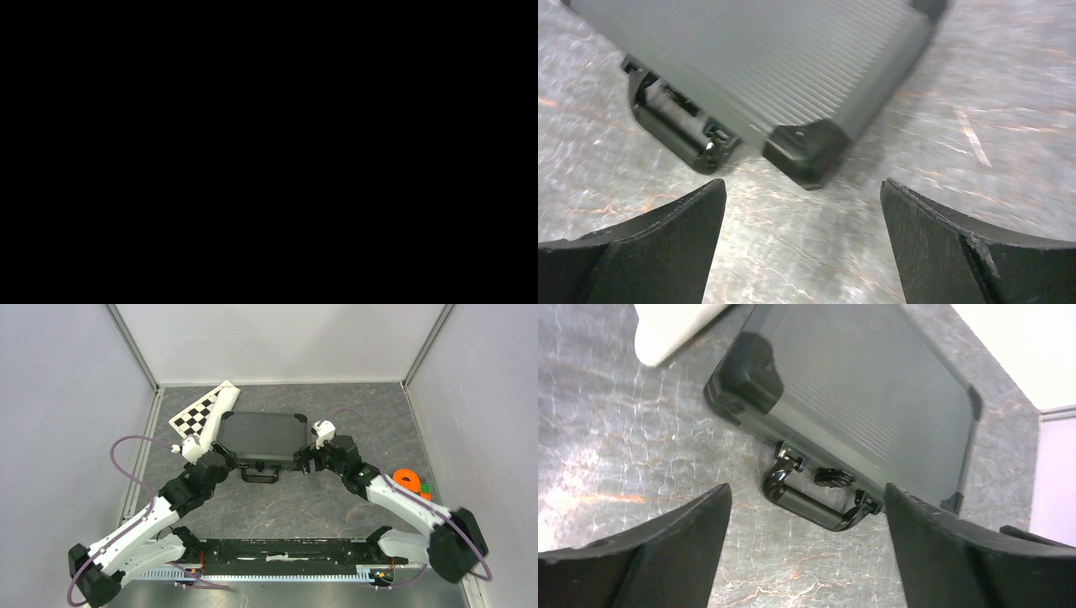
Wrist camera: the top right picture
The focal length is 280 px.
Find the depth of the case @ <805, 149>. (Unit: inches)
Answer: 7.5 inches, roughly.
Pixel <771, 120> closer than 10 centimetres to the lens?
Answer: No
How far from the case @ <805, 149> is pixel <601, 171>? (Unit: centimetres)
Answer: Looks like 26.4 centimetres.
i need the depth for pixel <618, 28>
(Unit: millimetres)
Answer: About 232 millimetres.
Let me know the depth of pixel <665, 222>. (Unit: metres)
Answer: Pixel <665, 222> sits about 0.086 metres away.
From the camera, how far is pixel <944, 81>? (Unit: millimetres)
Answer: I'd estimate 300 millimetres.
